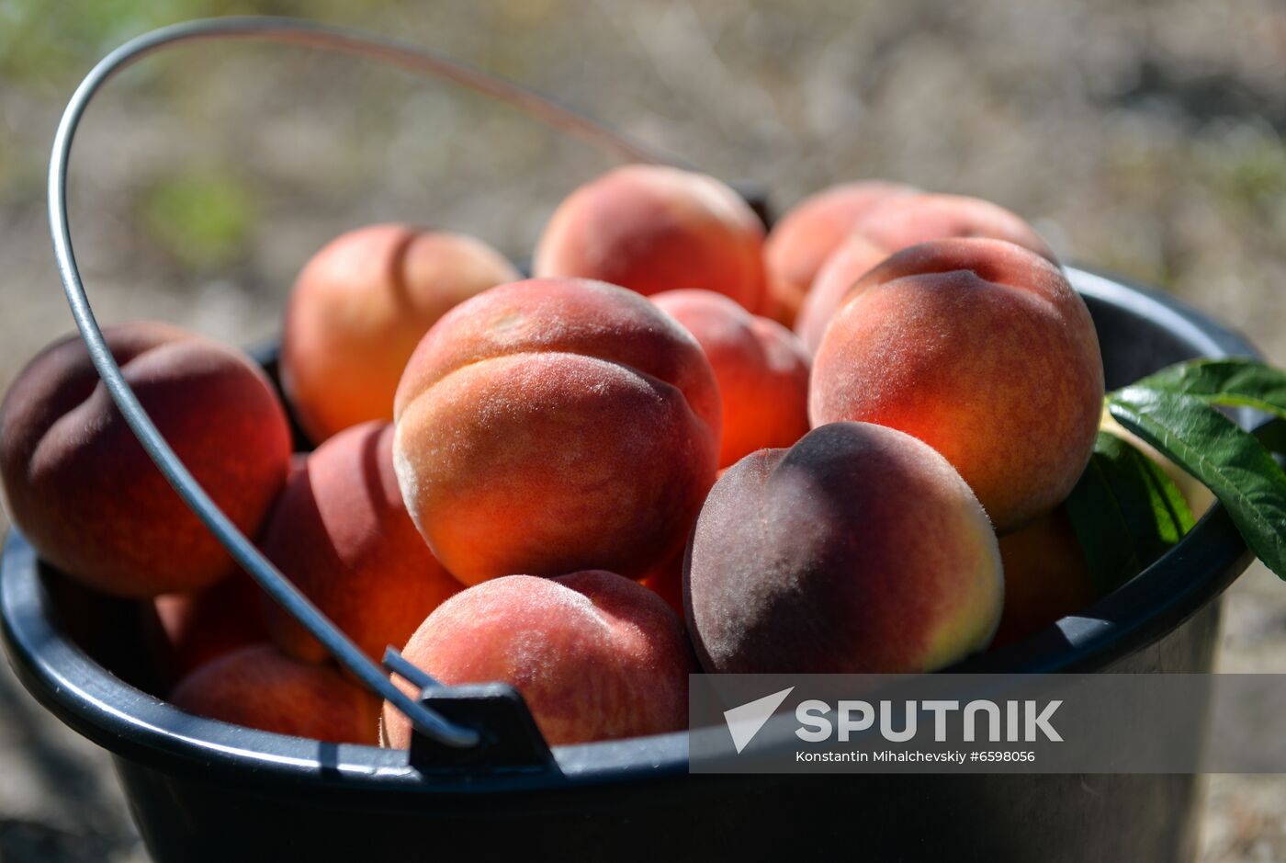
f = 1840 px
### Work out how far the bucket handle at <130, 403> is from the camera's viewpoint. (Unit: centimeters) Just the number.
38.9

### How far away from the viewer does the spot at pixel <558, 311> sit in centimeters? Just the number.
43.5

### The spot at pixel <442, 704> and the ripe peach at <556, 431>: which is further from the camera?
ripe peach at <556, 431>

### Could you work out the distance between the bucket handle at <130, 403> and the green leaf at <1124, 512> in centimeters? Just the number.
23.0

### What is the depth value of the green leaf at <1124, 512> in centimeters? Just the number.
43.8

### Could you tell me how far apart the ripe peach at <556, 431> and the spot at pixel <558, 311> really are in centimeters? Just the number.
3.5

